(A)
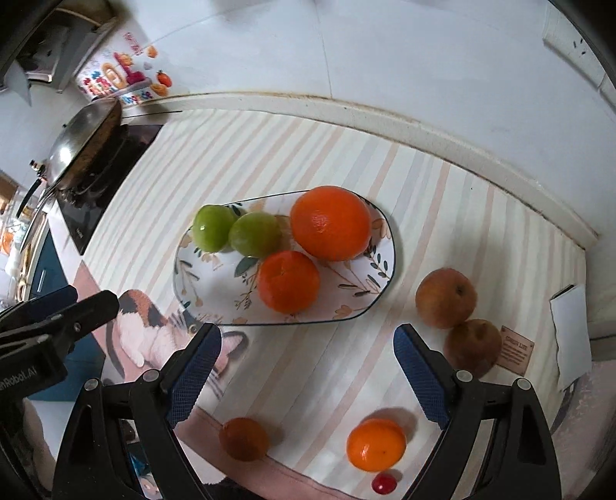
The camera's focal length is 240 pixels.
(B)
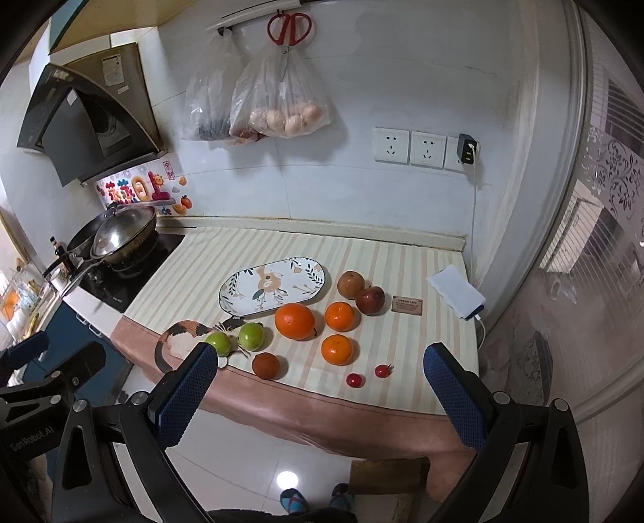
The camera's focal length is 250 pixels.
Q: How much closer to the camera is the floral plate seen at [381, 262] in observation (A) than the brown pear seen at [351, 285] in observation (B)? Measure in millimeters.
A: 311 mm
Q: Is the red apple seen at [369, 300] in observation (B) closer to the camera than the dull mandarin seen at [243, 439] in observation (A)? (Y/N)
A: N
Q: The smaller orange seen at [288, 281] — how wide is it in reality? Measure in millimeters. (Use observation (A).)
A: about 64 mm
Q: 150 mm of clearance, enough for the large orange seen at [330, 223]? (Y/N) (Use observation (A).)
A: Y
